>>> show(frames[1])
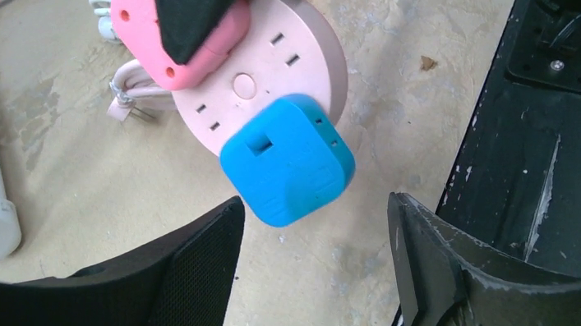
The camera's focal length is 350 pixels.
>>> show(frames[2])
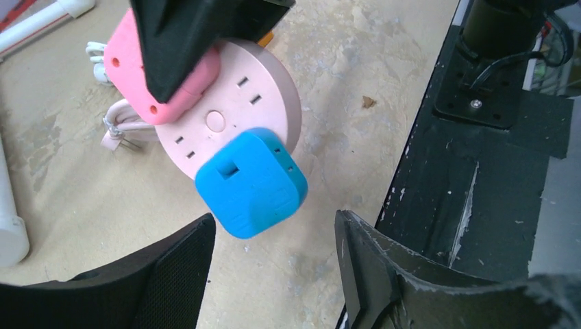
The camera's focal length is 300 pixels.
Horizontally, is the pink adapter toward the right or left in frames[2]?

left

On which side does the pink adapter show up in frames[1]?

left

